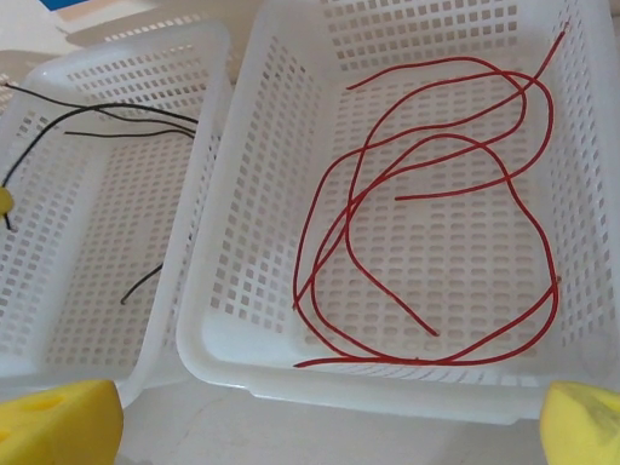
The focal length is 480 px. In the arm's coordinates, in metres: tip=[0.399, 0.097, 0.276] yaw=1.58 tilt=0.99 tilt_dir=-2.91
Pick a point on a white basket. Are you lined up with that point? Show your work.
White basket: at (498, 4)
Spot straight below the gripper: (457, 460)
Gap right in the image ≈ 0.081 m
Gap up in the image ≈ 0.338 m
Image right, in the arm's axes = (cos(yaw), sin(yaw)) = (cos(1.58), sin(1.58)) = (-0.009, 1.000)
Image up, in the arm's axes = (-sin(yaw), cos(yaw)) = (-1.000, -0.009)
Move = gap right × image right + gap up × image up = 0.081 × (-0.009, 1.000) + 0.338 × (-1.000, -0.009) = (-0.339, 0.078) m
New position = tip + move = (0.399, 0.097) + (-0.339, 0.078) = (0.060, 0.175) m
Length of the move = √((-0.339)² + 0.078²) = 0.348 m
Lined up (within 0.02 m)? 0.348 ≥ 0.02, so no
